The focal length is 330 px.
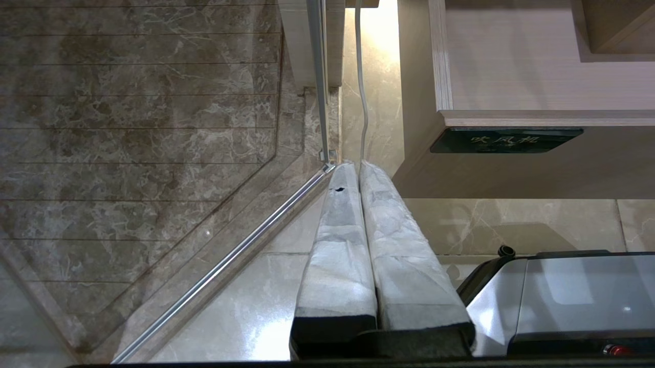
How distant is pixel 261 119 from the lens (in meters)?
0.68

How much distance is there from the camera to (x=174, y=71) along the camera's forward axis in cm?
71.1

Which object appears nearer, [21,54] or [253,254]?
[253,254]

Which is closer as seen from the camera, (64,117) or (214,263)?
(214,263)

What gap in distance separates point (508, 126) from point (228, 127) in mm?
560

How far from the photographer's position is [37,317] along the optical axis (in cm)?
58.3

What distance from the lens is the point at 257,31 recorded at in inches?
28.76

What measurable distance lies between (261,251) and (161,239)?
0.19 meters

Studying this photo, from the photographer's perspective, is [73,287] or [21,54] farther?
[21,54]

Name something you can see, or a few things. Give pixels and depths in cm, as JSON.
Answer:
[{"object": "black label", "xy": [504, 139], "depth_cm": 25.3}]

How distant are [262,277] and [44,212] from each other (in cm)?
43.5

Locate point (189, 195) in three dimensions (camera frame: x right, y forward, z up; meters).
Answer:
(-0.263, 0.641, -0.015)

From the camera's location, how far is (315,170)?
0.64 meters

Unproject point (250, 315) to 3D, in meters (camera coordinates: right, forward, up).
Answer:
(-0.137, 0.607, -0.234)

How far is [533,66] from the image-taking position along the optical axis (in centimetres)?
45.5

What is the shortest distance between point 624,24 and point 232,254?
651mm

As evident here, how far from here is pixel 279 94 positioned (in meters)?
0.70

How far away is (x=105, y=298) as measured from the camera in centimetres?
59.9
